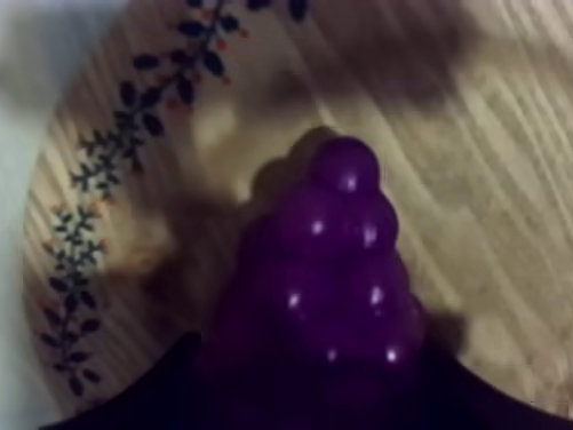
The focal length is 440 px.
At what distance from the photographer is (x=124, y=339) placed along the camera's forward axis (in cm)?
16.4

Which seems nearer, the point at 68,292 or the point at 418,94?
the point at 418,94

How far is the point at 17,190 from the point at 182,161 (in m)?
0.073

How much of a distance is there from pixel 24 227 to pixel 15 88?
5.4 centimetres

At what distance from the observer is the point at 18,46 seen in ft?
0.442

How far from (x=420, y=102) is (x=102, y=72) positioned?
10.4 cm

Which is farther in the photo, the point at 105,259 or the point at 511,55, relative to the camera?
the point at 105,259

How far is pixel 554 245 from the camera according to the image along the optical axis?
14.2cm

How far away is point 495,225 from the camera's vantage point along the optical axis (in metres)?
0.141

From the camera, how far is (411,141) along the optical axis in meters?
0.135

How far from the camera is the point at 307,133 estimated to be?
136 mm

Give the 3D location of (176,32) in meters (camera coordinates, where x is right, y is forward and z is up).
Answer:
(-0.035, 0.129, 0.058)

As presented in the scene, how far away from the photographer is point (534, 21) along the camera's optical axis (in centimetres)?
11.9

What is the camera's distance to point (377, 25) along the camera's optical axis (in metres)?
0.124

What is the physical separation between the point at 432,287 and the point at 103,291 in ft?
0.402

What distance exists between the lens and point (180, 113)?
13.7cm

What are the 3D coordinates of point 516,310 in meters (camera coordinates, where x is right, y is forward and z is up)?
(0.088, 0.151, -0.037)

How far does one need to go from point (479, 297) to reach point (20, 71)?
0.191m

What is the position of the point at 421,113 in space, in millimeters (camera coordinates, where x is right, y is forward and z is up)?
(42, 132, 32)

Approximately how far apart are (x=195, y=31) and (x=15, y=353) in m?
0.169

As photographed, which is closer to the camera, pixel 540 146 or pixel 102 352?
pixel 540 146
